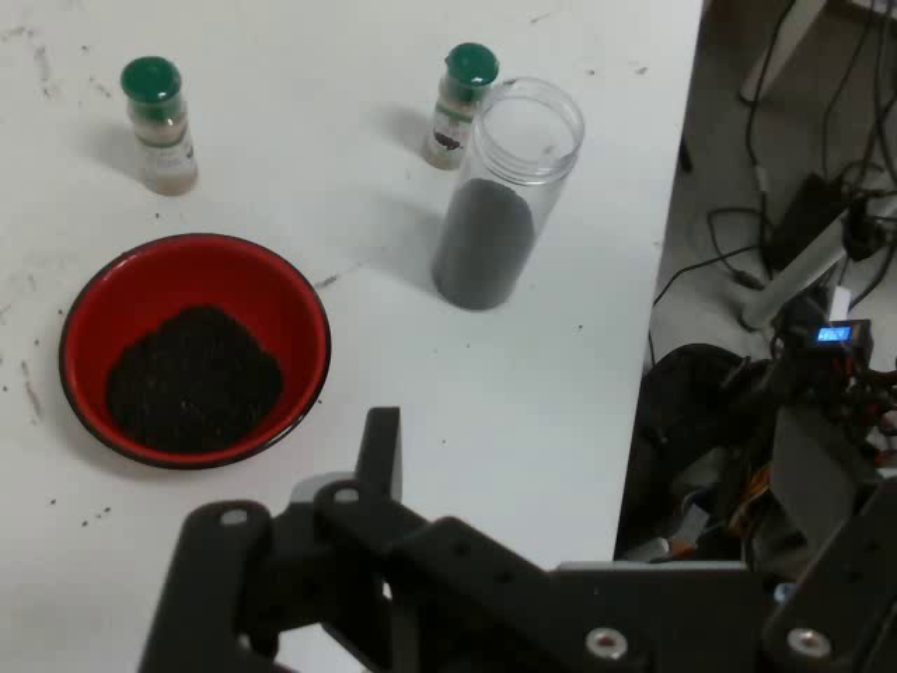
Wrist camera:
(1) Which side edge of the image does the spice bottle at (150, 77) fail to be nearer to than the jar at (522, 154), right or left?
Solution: right
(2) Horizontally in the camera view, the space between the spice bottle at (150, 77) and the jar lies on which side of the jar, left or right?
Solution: left
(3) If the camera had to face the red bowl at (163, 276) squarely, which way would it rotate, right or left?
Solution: left
